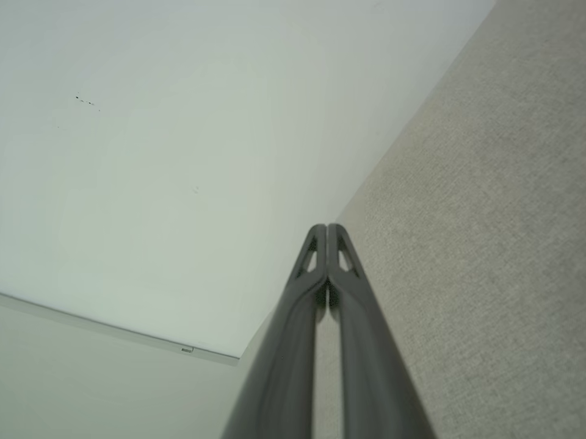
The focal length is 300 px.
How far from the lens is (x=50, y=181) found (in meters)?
0.718

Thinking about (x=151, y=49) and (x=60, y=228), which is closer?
(x=151, y=49)

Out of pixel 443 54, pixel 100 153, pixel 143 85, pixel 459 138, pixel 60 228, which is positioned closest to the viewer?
pixel 459 138

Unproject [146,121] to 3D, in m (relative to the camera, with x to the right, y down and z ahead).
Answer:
(-0.289, -0.195, 0.620)

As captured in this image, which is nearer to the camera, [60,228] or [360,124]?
[360,124]

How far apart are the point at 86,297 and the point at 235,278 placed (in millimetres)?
458

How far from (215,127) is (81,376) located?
838 mm

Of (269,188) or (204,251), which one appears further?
(204,251)

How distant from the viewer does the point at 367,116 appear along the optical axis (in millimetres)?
571

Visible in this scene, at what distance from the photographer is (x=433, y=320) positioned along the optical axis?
0.202 metres

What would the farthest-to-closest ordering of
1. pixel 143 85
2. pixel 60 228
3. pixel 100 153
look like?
pixel 60 228 > pixel 100 153 > pixel 143 85

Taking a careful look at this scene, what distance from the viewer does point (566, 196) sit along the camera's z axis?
0.148 m

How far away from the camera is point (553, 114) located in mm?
174

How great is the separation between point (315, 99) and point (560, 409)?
0.551m

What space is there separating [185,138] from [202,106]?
8.0cm

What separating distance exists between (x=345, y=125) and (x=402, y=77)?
13.4 cm

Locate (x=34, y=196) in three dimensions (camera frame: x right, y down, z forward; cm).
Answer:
(-60.3, -5.4, 74.1)

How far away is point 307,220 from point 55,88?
1.807 feet

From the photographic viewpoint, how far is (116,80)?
0.574 meters

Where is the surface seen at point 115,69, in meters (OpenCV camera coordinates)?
(-0.318, -0.270, 0.560)

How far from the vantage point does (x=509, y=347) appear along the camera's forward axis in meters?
0.149

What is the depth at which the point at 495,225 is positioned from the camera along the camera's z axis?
18.5cm

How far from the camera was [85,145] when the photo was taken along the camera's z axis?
659mm
